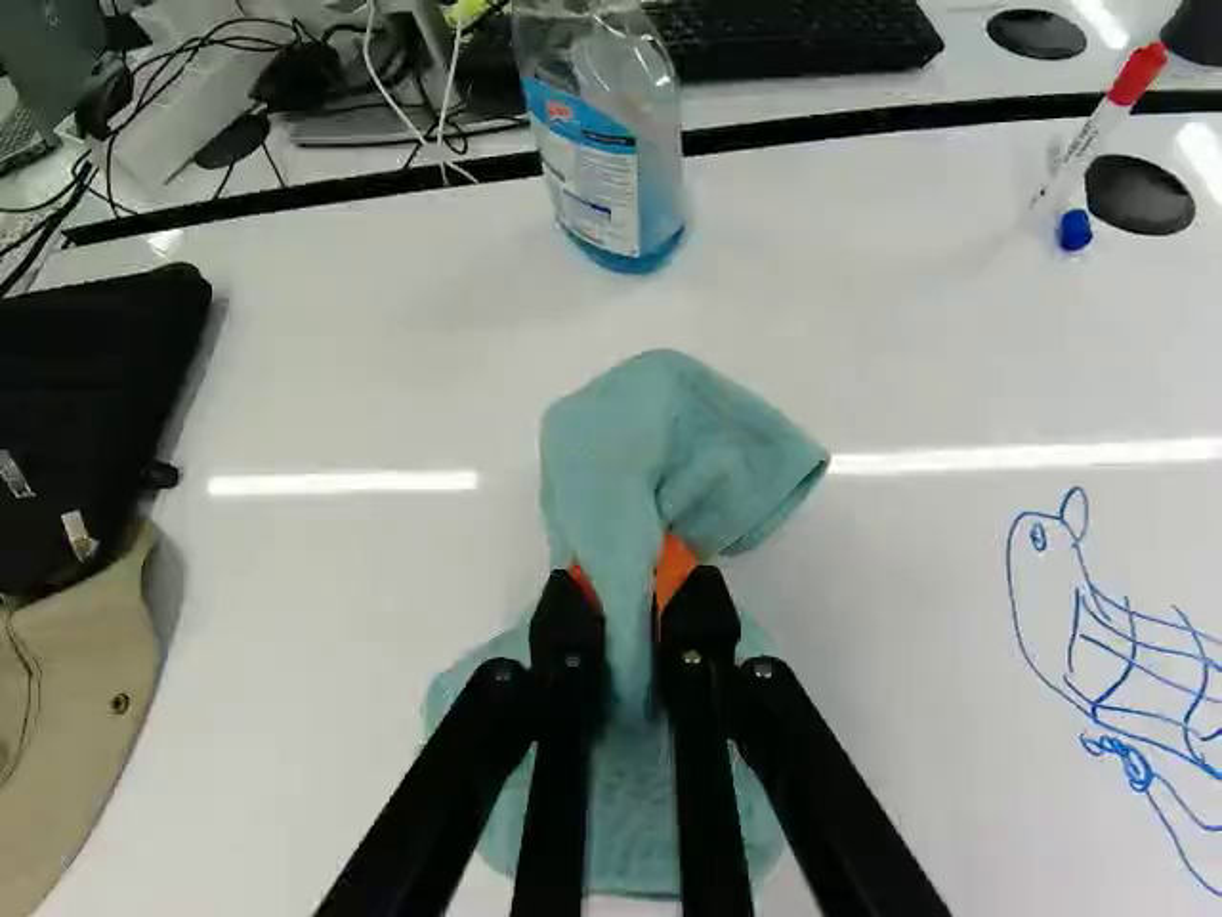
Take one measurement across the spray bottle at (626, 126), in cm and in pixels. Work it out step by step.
True span ≈ 9.2 cm
Edge pixels: (539, 142), (680, 117)
Apparent span = √((680 − 539)² + (142 − 117)²) = 143 px
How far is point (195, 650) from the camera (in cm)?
28.0
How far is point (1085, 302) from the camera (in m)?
0.31
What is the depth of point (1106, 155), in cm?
35.1
